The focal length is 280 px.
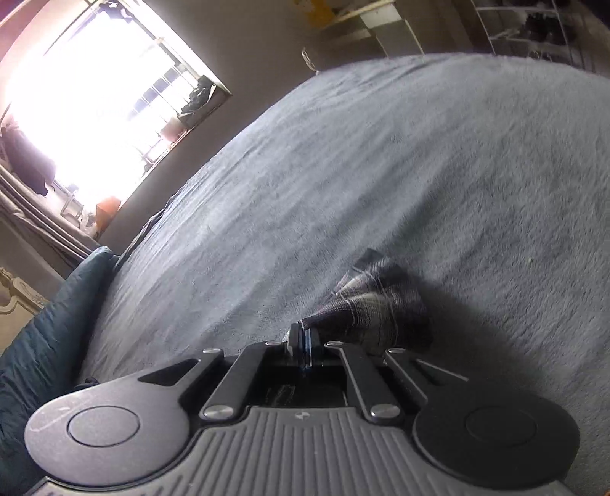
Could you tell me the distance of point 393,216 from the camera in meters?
0.279

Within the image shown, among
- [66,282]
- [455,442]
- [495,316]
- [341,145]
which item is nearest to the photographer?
[455,442]

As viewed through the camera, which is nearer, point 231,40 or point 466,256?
point 466,256

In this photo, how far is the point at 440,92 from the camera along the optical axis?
0.372m

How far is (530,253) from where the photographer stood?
16.7 centimetres

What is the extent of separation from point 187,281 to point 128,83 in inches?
90.27

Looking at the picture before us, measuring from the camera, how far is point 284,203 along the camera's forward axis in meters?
0.431

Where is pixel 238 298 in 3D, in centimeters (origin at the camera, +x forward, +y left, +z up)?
(35.9, 8.3, -4.7)

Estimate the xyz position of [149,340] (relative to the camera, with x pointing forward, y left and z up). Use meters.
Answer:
(0.455, 0.281, -0.143)

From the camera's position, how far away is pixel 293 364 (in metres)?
0.095

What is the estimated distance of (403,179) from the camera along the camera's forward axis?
30.2 cm

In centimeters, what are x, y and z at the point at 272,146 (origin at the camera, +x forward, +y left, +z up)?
(65.1, 7.4, 27.8)

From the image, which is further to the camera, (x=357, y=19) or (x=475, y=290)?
(x=357, y=19)

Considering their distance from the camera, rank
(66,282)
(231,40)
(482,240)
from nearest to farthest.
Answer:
(482,240), (66,282), (231,40)

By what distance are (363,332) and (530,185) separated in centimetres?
20.6

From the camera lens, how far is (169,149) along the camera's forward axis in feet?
5.331

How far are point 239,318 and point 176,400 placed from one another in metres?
0.282

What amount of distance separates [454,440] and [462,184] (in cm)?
26.2

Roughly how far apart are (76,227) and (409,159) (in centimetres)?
219.9

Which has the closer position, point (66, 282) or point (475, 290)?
point (475, 290)

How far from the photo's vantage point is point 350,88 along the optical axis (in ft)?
2.043

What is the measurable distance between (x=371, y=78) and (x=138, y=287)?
2.691 feet

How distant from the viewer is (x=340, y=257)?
291 millimetres
